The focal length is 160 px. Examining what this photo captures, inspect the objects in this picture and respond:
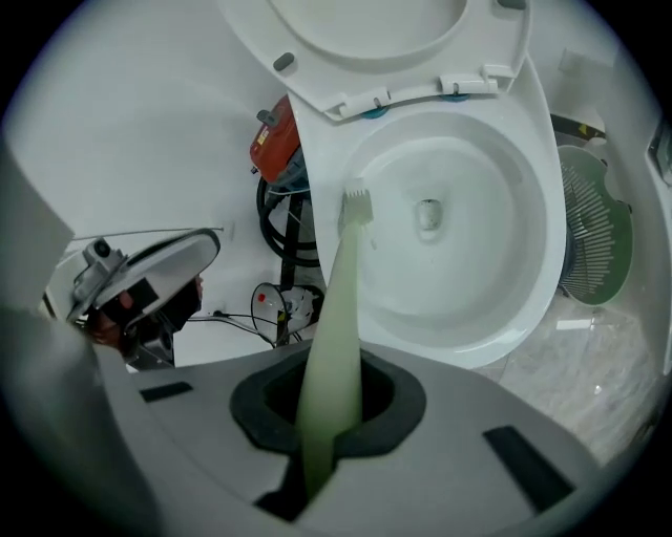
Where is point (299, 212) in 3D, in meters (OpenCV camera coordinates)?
(-0.196, -0.291, 0.844)

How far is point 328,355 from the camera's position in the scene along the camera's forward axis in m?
0.07

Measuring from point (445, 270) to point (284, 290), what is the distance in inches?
25.39

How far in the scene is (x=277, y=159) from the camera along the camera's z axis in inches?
16.03

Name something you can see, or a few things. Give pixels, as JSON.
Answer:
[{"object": "toilet bowl", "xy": [525, 261]}, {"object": "toilet brush", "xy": [338, 315]}]

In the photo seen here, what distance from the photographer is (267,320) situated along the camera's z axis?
2.285ft

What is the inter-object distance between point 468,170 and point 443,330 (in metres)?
0.29

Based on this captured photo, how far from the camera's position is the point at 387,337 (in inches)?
8.01

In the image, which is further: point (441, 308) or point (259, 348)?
point (259, 348)

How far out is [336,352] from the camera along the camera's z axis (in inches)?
2.90

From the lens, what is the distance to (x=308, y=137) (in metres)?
0.25

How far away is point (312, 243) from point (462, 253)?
1.978ft

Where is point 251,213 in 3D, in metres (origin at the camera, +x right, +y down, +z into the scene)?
(-0.372, -0.229, 0.641)

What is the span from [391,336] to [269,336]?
27.11 inches

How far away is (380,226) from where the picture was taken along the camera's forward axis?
1.101 ft

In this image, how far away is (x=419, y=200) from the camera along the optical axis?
38.9 cm

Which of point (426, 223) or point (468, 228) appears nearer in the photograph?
point (468, 228)

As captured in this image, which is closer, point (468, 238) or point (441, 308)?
point (441, 308)
